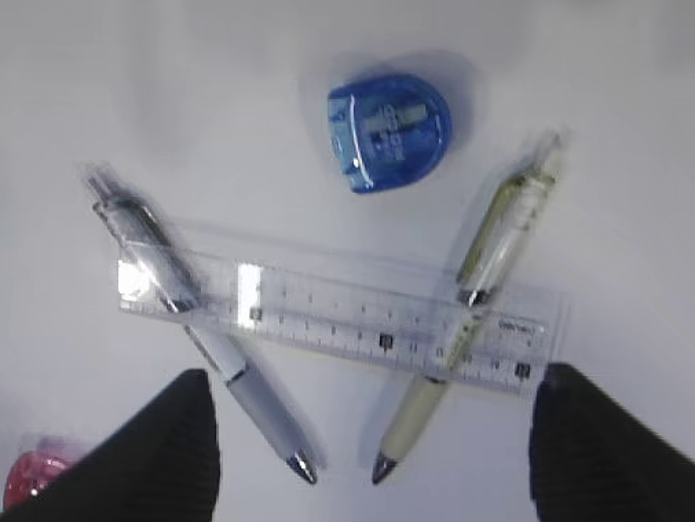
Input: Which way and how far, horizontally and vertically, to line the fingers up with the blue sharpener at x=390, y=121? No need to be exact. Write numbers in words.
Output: One centimetre right and two centimetres up.
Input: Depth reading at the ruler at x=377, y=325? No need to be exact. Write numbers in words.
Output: Twenty-five centimetres.
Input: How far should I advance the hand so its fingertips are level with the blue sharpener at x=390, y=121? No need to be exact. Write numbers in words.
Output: Twelve centimetres.
